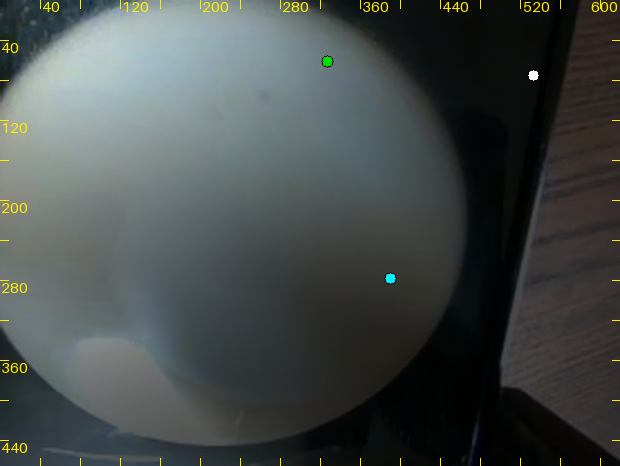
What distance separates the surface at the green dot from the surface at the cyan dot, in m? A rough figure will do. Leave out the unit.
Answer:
0.03
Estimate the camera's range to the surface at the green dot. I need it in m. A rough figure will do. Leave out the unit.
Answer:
0.08
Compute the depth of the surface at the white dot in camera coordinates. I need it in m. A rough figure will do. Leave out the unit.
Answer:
0.08
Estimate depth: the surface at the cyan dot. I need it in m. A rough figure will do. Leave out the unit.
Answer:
0.09
